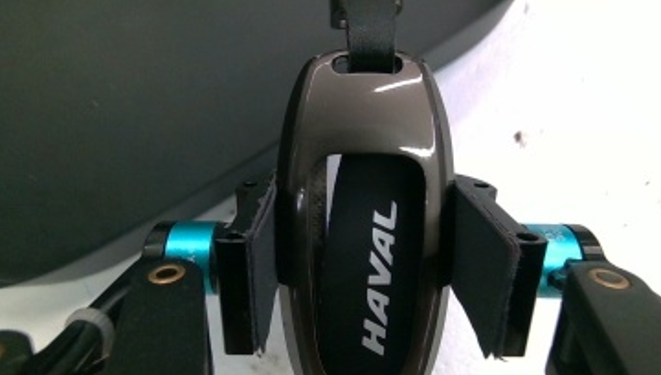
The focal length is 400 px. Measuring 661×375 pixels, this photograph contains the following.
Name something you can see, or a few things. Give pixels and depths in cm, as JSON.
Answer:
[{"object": "HAVAL key fob", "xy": [360, 241], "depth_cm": 8.2}]

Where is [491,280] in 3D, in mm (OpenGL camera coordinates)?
(29, -17, -72)

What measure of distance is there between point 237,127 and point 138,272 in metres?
0.097

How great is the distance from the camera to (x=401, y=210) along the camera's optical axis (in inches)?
3.20

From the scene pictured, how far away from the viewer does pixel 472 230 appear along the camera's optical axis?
7.8cm

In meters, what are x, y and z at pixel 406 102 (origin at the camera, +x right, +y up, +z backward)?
(0.015, 0.017, -0.079)

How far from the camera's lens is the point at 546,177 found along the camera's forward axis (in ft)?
0.513

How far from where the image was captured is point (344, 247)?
0.083m

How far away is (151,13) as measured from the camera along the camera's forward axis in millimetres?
166

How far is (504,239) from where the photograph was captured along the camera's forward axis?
0.068 metres

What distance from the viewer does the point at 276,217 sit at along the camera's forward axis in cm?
8.5

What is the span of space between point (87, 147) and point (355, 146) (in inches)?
4.99

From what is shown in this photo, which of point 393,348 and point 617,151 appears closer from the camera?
point 393,348

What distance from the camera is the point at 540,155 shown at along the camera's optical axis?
0.518 feet

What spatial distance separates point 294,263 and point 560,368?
0.052 metres

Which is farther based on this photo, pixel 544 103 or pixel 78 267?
pixel 544 103

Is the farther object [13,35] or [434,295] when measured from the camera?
[13,35]

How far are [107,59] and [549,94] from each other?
0.182 m
